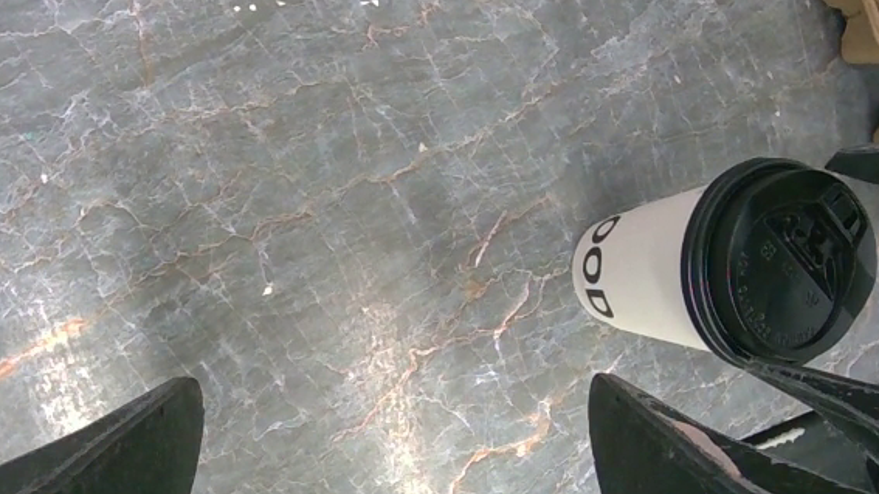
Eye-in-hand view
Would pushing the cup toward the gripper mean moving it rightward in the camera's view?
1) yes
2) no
2) no
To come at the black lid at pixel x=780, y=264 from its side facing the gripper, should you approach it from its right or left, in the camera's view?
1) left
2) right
1) left
